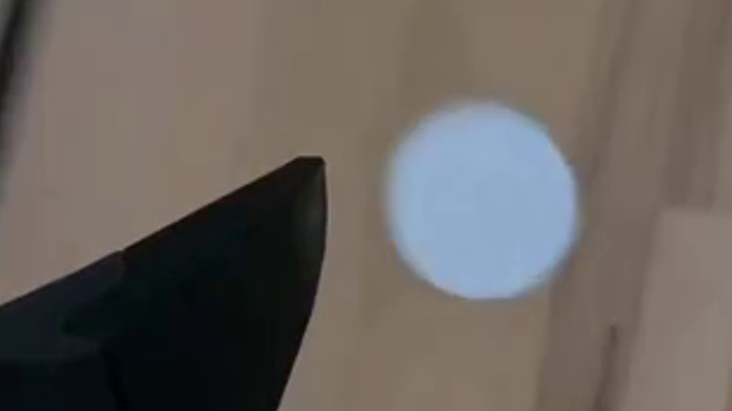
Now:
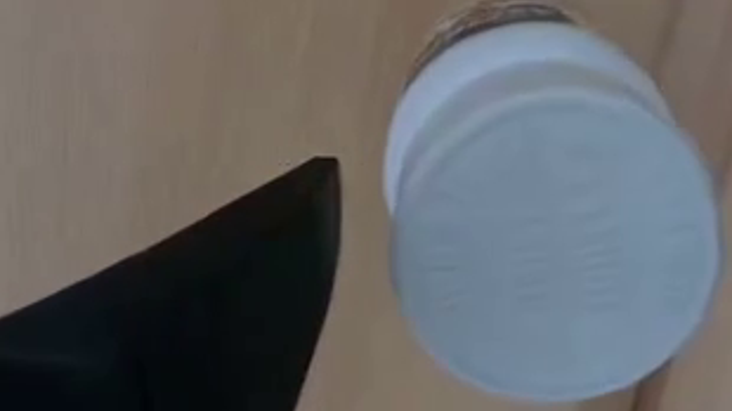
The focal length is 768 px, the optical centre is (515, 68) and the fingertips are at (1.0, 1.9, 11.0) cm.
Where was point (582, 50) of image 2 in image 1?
[528, 129]
